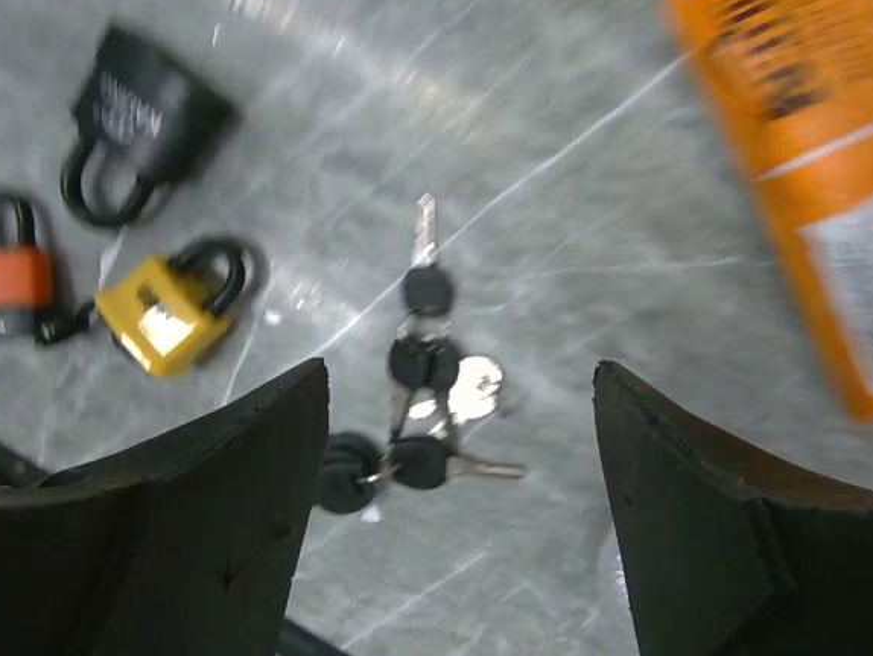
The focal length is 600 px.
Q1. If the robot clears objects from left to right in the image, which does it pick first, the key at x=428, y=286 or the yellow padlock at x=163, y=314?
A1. the yellow padlock

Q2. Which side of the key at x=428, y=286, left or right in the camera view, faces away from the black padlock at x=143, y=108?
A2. right

